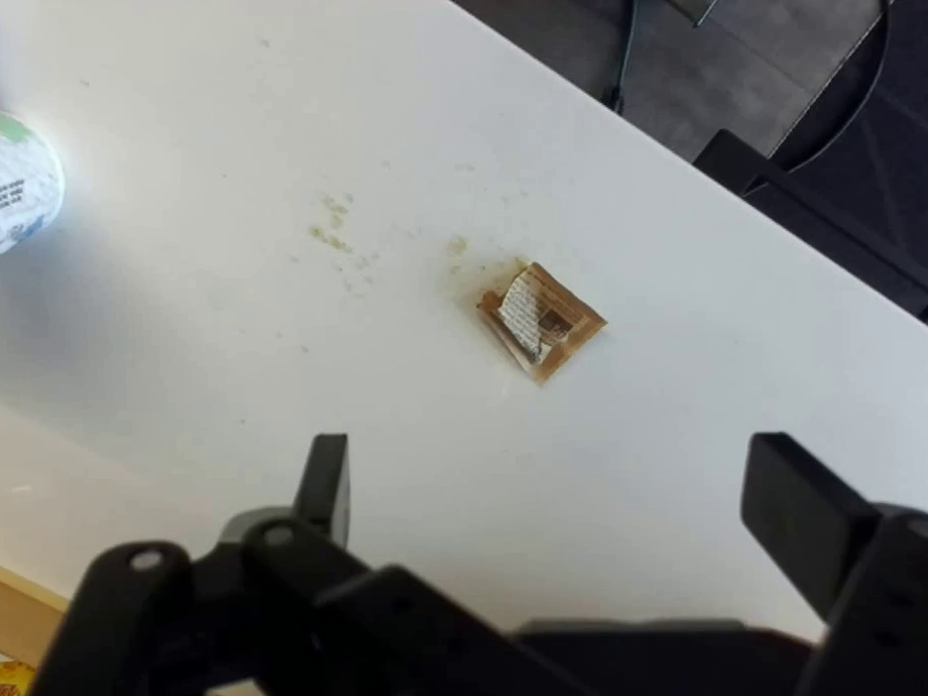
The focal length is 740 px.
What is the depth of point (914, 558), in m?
0.107
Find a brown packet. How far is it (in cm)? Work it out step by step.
Pixel: (539, 316)
Endpoints: (509, 285), (572, 353)
Span in the image = sqrt((572 - 509)**2 + (353 - 285)**2) = 93 px
Physical span ~ 4.8 cm
Distance = focal length * physical span / span in the image = 740 * 4.8 / 93 = 38.2 cm
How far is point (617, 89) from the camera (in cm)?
102.3
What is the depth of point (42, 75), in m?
0.345
